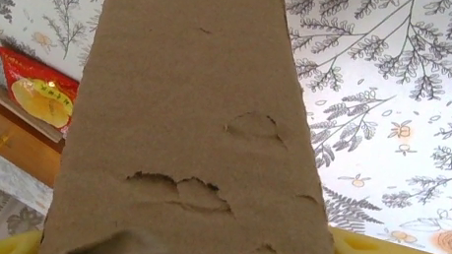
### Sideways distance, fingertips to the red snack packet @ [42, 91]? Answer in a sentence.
The horizontal offset in the image from the tool tip to the red snack packet @ [42, 91] is 11.9 cm to the left.

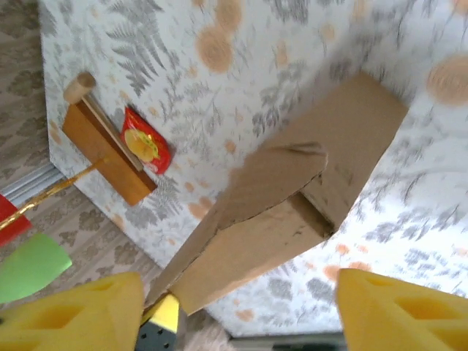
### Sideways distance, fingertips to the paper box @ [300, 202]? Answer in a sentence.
The horizontal offset in the image from the tool tip to the paper box @ [300, 202] is 3.0 cm to the right.

